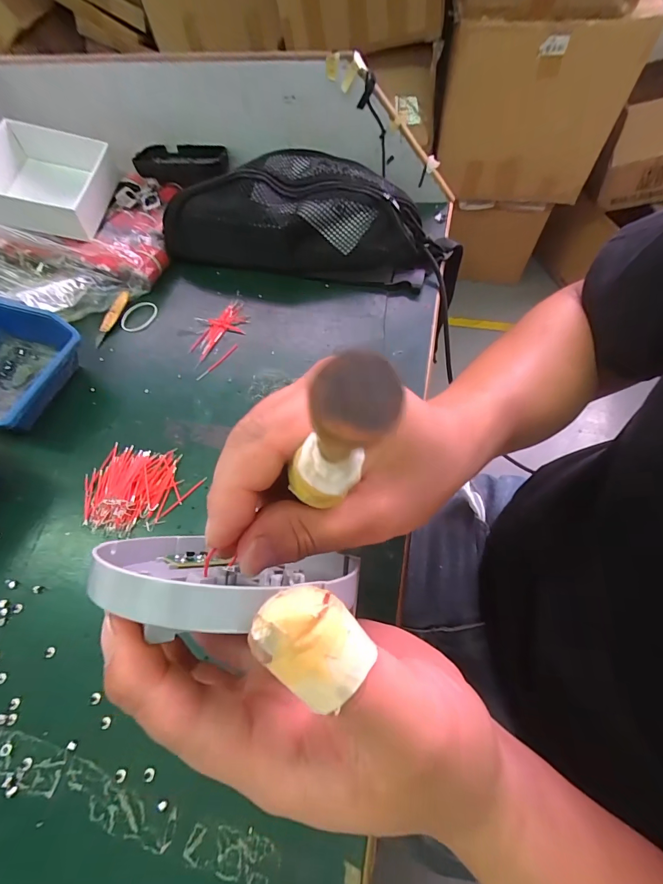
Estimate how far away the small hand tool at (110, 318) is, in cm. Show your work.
Edge pixels: (128, 292), (95, 342)
Real size across the line of sight: about 6.5 cm
Apparent size = sqrt((128 - 95)^2 + (342 - 292)^2) = 60 px
Focal length: about 370 px
Distance from the camera = focal length * real size / apparent size = 370 * 6.5 / 60 = 40.1 cm
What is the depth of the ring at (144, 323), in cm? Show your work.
Edge pixels: (124, 331), (153, 302)
Real size across the line of sight: about 4.5 cm
Apparent size = sqrt((153 - 124)^2 + (331 - 302)^2) = 41 px
Distance from the camera = focal length * real size / apparent size = 370 * 4.5 / 41 = 40.6 cm
